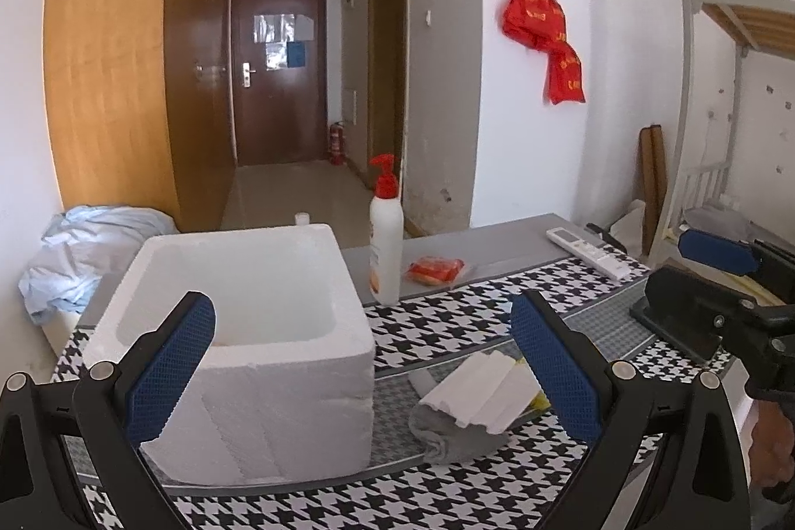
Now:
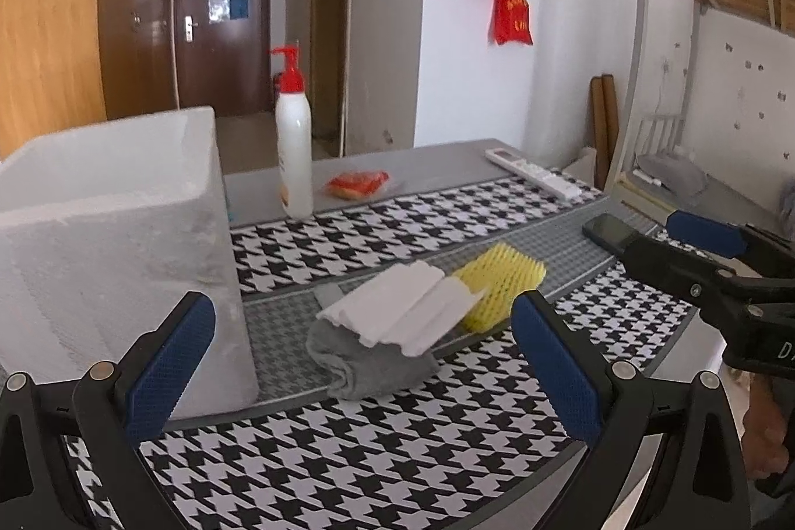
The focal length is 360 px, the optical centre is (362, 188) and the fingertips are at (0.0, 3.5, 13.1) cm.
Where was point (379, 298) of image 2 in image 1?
[467, 387]
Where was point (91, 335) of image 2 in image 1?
[254, 436]
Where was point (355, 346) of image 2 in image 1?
[450, 425]
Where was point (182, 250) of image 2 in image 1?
[352, 382]
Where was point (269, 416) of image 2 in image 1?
[377, 477]
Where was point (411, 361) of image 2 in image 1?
[492, 437]
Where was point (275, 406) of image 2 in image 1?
[382, 470]
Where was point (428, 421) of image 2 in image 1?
[498, 479]
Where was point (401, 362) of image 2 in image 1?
[484, 438]
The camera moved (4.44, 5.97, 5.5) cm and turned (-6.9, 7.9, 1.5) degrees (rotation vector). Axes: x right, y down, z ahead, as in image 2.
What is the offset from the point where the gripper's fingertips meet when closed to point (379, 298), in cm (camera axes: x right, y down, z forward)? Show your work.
Match in image 1: (467, 387)
Lens distortion: too large to triangulate
Depth by eye ≈ 23.9 cm
Right of the camera ≈ 1.2 cm
Down from the camera ≈ 7.6 cm
Offset = (right, down, depth) - fingertips = (1.2, 7.6, 23.9) - (0.0, 3.5, 13.1) = (1.2, 4.1, 10.8) cm
Between the fingers? no
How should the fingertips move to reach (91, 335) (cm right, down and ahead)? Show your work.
Match in image 1: (254, 436)
Lens distortion: too large to triangulate
Depth by eye ≈ 12.7 cm
Right of the camera ≈ -13.2 cm
Down from the camera ≈ 7.1 cm
Offset = (right, down, depth) - fingertips = (-13.2, 7.1, 12.7) - (0.0, 3.5, 13.1) = (-13.2, 3.6, -0.4) cm
Between the fingers? no
